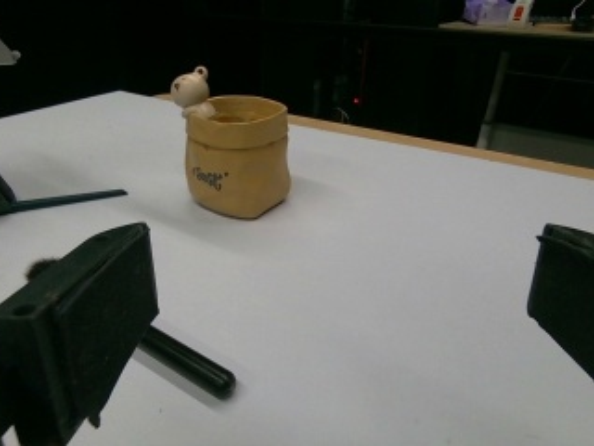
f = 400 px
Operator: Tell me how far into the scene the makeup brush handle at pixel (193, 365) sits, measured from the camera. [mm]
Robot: I'd estimate 180 mm.
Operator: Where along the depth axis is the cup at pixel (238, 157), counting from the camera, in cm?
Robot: 28.6 cm or so.
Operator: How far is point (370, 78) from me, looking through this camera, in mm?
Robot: Approximately 1997 mm.
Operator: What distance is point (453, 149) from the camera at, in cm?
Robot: Point (453, 149) sits about 47.9 cm away.
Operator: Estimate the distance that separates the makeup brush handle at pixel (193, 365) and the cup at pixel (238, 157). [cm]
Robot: Looks like 15.2 cm.
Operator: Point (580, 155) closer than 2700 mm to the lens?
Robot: yes
